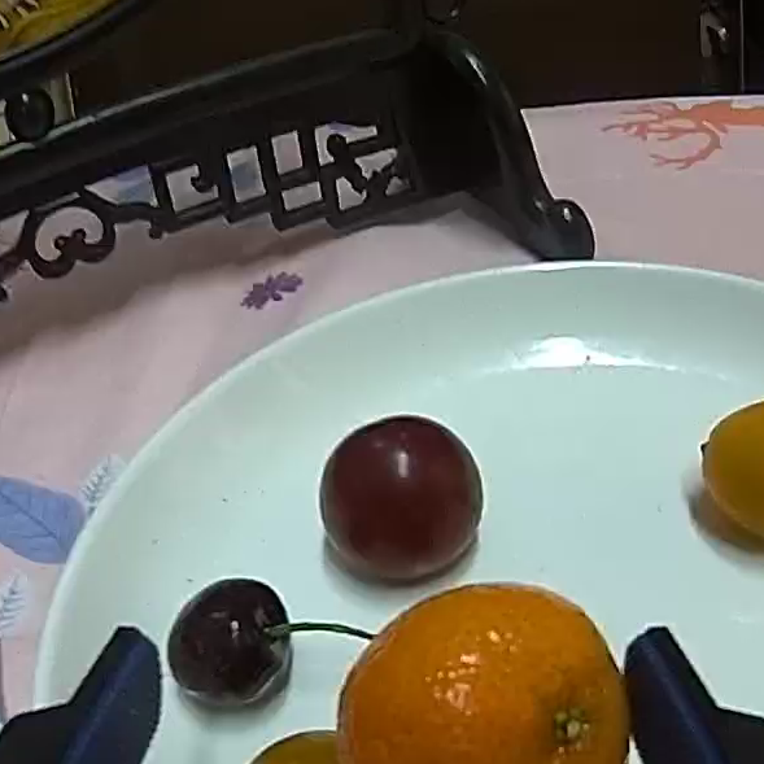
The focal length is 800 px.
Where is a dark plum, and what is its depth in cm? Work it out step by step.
Location: (398, 498)
Edges: (400, 417), (400, 581)
Size in pixels = 581 − 417 = 164 px
Physical size ≈ 4.0 cm
Depth = focal length × physical size ÷ size in pixels = 800 × 4.0 ÷ 164 = 19.5 cm
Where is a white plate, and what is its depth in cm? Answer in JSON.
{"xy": [585, 382], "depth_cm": 24.3}
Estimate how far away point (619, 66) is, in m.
0.939
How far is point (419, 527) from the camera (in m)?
0.185
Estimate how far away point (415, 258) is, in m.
0.335
